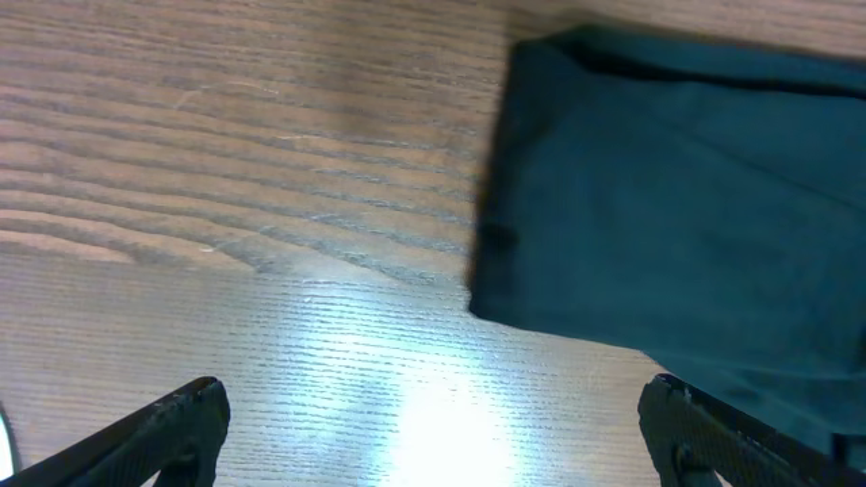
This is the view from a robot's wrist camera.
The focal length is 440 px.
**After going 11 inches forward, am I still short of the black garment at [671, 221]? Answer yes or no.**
No

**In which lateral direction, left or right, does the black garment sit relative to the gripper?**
right

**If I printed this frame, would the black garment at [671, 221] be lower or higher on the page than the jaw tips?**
Higher

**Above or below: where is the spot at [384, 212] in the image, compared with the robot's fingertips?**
Above

